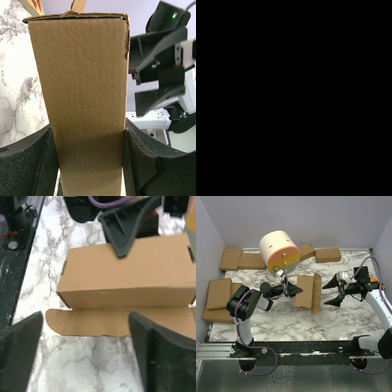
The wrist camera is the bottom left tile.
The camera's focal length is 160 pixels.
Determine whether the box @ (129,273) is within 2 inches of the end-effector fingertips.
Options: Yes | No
No
